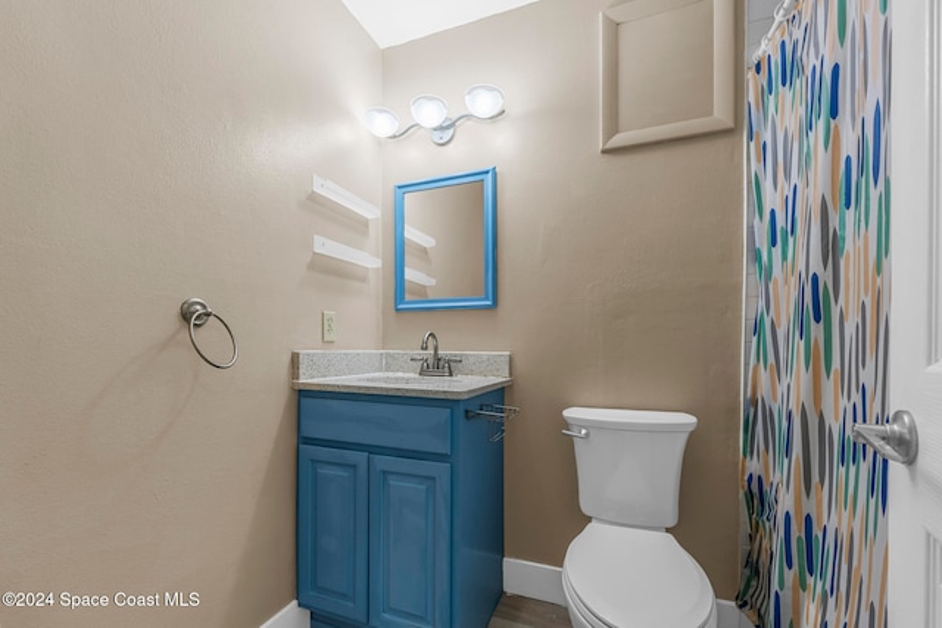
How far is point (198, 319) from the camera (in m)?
1.148
